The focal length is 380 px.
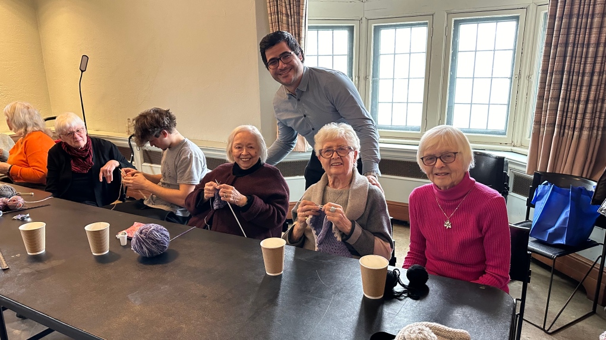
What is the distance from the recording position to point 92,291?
1.23 m

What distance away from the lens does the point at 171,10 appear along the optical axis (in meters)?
4.03

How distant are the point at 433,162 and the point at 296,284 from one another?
0.71 meters

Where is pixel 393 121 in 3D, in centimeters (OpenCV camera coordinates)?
(100, -54, 416)

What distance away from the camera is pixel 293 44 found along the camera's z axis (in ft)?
6.71

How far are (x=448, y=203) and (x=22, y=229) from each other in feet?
5.44

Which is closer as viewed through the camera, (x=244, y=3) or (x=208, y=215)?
(x=208, y=215)

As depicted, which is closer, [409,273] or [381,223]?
[409,273]

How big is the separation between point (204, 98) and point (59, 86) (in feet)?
8.30

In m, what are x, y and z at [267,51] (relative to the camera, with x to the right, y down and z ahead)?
(-0.19, -0.64, 2.02)

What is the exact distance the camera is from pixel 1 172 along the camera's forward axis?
10.0 feet

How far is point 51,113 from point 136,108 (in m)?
1.68

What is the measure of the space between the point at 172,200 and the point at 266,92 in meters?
1.77

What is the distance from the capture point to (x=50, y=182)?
8.75 ft

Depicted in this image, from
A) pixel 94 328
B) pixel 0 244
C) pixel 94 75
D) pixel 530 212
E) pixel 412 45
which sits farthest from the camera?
pixel 94 75

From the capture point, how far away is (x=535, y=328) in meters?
2.18

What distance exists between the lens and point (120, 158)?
9.50 ft

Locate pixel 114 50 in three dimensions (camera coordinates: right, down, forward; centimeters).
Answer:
(-227, -145, 456)

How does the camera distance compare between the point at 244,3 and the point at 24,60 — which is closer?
the point at 244,3

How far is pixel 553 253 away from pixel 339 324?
1700 millimetres

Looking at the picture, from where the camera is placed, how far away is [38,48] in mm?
5133

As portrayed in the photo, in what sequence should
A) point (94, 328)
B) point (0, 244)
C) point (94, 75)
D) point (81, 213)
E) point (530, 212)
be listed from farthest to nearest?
point (94, 75)
point (530, 212)
point (81, 213)
point (0, 244)
point (94, 328)

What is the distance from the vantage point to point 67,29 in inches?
191
